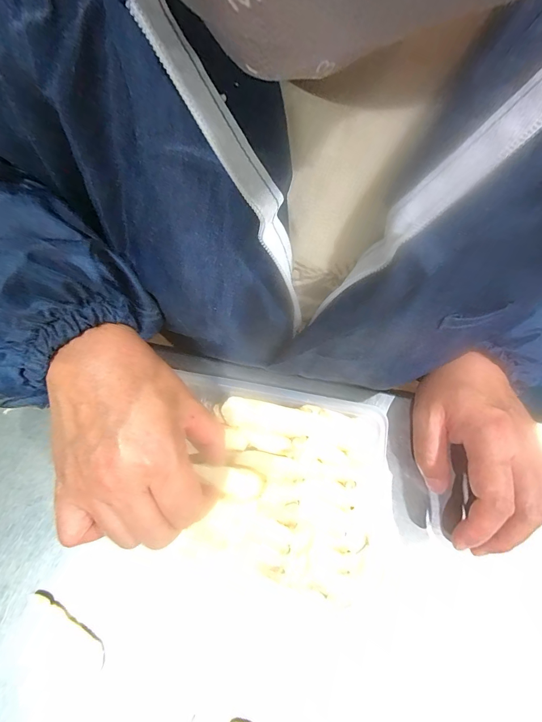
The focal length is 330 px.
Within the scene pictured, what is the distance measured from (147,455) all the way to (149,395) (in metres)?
0.034

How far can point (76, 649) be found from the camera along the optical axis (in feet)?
0.758

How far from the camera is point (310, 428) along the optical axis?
0.852 ft

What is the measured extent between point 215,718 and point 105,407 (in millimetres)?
217

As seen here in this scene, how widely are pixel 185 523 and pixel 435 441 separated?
188 millimetres

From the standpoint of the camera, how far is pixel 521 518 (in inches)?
8.52

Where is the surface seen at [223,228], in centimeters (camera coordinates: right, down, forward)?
(-2.6, -7.3, 18.4)

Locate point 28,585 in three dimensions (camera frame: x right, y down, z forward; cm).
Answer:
(-17.9, 16.5, 24.6)

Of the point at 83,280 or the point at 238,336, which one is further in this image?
the point at 238,336

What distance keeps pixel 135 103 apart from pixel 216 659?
329mm

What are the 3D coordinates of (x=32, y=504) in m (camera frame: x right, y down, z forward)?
(-0.192, 0.115, 0.268)

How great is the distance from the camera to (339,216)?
172 mm

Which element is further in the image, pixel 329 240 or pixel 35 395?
pixel 35 395

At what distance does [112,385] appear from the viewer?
187 millimetres

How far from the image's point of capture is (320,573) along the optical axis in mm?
228

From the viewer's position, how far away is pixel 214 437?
23.8 centimetres

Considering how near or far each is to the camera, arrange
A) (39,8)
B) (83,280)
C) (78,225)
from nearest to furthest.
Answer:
(39,8) < (83,280) < (78,225)

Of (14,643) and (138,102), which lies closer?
(138,102)

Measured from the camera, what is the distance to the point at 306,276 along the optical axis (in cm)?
19.9

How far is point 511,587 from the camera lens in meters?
0.303

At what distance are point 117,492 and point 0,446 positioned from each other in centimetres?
18.0

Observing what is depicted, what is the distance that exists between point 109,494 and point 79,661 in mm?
148

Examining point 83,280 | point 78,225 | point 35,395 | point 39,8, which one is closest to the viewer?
point 39,8
